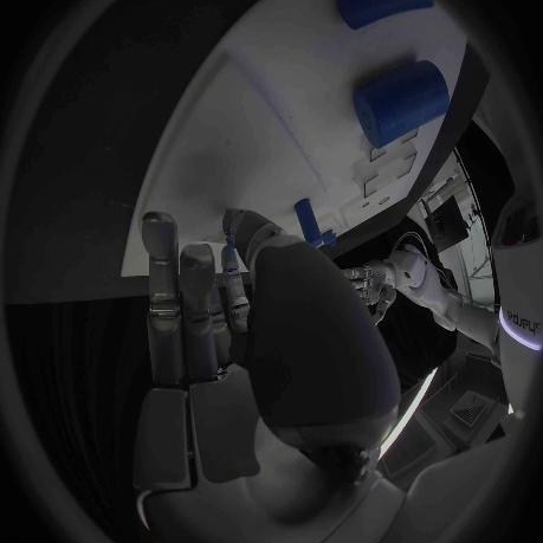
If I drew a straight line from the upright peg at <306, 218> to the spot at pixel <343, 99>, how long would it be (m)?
The 3D distance between the upright peg at <306, 218> and the spot at pixel <343, 99> comes to 0.091m.

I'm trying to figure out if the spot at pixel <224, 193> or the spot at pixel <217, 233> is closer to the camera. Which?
Looking at the spot at pixel <224, 193> and the spot at pixel <217, 233>, what sits nearer the lens is the spot at pixel <224, 193>.

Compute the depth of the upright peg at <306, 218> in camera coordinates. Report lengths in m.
Looking through the camera, the upright peg at <306, 218> is about 0.147m away.

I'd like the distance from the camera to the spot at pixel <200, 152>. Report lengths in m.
Along the camera's viewing axis, the spot at pixel <200, 152> is 0.063m out.

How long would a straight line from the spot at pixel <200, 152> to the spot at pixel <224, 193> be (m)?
Between the spot at pixel <200, 152> and the spot at pixel <224, 193>, the distance is 0.034m.

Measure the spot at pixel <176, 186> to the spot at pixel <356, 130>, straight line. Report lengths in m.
Between the spot at pixel <176, 186> and the spot at pixel <356, 130>, the distance is 0.119m.

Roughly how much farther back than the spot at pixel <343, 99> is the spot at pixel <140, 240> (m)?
The depth of the spot at pixel <140, 240> minus the depth of the spot at pixel <343, 99> comes out to 0.046m.

